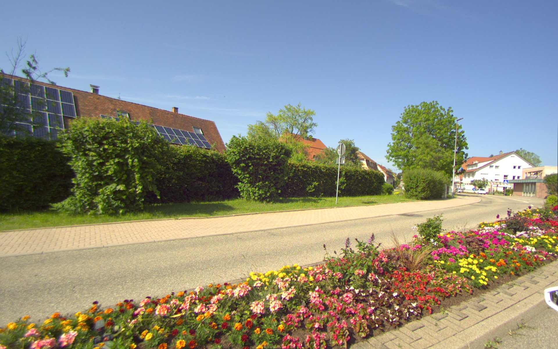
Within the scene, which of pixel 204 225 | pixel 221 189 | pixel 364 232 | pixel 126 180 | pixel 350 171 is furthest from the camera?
pixel 350 171

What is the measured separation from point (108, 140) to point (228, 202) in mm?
5233

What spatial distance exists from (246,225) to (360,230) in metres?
3.34

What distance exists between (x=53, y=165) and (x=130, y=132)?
2979 mm

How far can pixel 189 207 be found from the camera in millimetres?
10904

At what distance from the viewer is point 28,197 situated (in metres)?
9.09

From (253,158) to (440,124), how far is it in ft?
94.8

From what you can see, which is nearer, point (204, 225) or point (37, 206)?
point (204, 225)

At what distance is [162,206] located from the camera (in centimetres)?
1067

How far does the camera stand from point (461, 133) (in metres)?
35.9

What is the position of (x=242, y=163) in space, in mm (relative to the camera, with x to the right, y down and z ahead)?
(-1669, -555, 12256)

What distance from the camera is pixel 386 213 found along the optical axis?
1244 cm

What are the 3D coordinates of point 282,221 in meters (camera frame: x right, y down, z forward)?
(0.03, 1.44, 9.53)

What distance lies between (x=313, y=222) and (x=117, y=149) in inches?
255

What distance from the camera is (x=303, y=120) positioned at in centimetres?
5170

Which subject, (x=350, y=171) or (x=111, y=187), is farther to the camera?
(x=350, y=171)

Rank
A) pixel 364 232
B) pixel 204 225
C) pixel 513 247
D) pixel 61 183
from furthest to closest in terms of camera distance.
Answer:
pixel 61 183 > pixel 204 225 > pixel 364 232 > pixel 513 247

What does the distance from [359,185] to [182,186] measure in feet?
49.7

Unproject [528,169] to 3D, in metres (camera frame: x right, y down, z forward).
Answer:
(65.18, -1.82, 75.42)

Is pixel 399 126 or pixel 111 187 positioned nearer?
pixel 111 187

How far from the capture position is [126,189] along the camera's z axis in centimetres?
894

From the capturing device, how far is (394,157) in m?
34.9

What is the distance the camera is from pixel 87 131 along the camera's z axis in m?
8.17
